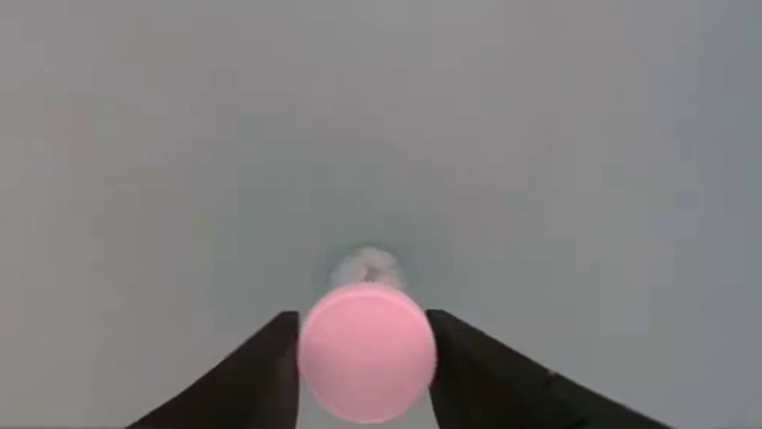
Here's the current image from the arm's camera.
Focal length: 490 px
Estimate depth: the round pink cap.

8.9 cm

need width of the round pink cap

2.5 cm

